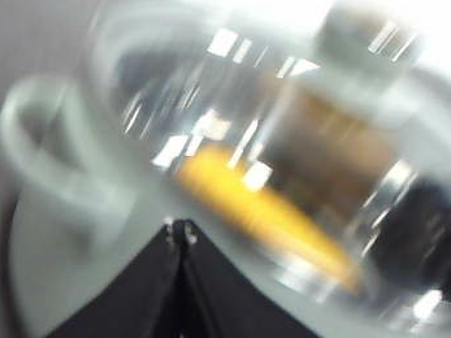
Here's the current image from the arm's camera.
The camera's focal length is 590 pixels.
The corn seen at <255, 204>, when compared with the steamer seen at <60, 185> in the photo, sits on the right.
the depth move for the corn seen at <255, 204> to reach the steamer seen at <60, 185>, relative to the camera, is closer
